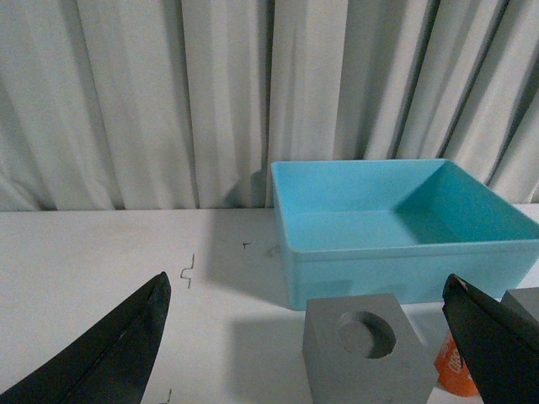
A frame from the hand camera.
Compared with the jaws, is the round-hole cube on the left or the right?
Right
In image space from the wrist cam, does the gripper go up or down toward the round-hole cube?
Down
